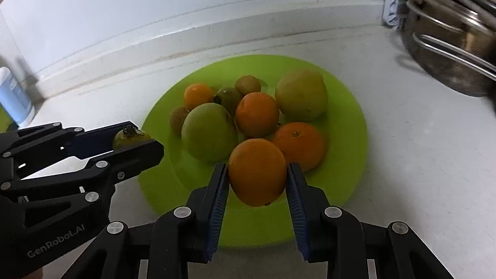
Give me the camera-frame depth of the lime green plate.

18.0 centimetres

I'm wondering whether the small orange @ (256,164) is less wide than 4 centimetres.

yes

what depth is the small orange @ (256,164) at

10.6 centimetres

